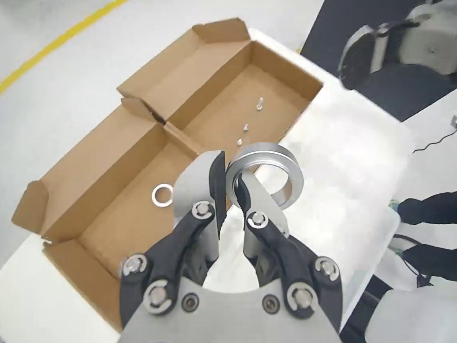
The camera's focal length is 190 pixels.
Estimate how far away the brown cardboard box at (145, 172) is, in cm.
41.1
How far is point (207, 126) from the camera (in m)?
0.474
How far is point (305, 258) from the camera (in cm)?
7.9
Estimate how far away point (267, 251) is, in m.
0.077
